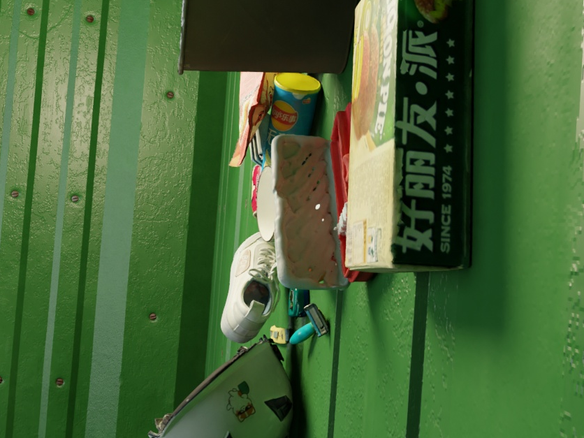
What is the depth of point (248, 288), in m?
1.026
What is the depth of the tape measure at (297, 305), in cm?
95.6
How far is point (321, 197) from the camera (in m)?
0.640
